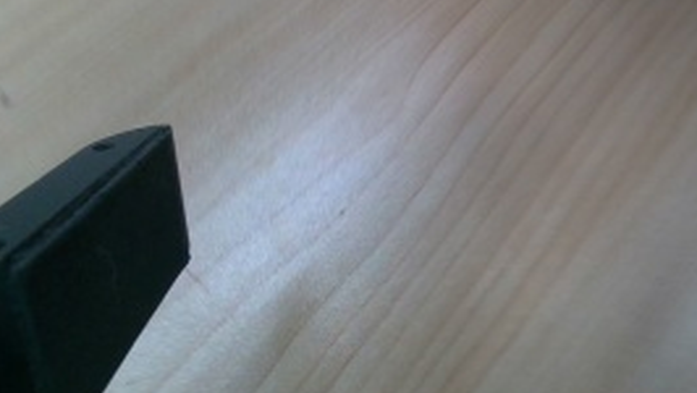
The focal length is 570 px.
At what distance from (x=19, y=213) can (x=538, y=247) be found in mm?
136

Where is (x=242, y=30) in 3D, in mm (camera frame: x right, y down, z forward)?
(-34, -54, 186)

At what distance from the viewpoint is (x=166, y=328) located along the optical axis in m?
0.164

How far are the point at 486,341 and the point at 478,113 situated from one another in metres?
0.069

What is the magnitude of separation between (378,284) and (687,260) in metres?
0.094

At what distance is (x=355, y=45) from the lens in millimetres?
184

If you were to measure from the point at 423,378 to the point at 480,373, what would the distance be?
0.016 metres

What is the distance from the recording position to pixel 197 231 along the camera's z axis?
0.171 meters

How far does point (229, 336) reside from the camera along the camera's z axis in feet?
0.536

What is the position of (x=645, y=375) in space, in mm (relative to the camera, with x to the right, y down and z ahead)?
(85, 51, 156)

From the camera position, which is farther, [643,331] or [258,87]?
[258,87]

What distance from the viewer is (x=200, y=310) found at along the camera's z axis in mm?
165

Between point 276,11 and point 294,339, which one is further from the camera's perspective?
point 276,11

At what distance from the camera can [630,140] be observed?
17.4cm

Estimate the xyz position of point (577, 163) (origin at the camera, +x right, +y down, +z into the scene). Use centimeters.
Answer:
(7.2, -1.0, 17.2)

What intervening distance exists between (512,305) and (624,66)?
90mm

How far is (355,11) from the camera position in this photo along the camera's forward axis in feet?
0.614

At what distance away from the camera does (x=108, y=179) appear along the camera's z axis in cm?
7.6

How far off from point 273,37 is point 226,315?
8.7cm

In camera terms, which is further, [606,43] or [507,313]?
[606,43]

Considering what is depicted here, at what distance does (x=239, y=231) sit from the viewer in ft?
0.558
